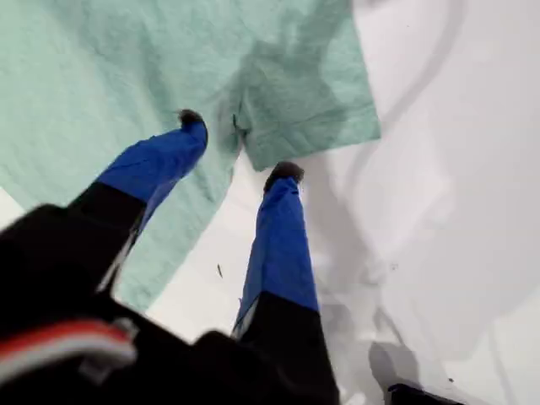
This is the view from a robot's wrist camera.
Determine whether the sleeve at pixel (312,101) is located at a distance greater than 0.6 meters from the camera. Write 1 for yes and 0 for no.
0
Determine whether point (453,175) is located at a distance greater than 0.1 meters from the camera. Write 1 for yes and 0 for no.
1
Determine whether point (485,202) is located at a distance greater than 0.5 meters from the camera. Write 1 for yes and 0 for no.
0
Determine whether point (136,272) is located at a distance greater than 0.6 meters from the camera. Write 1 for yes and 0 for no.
0
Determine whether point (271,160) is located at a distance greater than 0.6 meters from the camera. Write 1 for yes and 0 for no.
0
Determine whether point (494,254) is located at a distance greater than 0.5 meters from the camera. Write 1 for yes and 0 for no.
0
